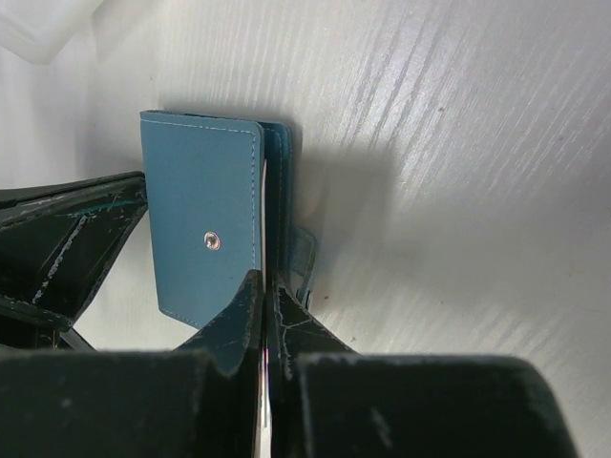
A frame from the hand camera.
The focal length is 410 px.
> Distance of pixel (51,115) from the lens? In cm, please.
24.9 cm.
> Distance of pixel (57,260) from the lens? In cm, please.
19.0 cm.
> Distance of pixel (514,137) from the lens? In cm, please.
12.4 cm.
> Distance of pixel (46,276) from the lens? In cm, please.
18.9 cm.
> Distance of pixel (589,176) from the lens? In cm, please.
11.7 cm.
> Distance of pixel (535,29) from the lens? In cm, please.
11.3 cm.
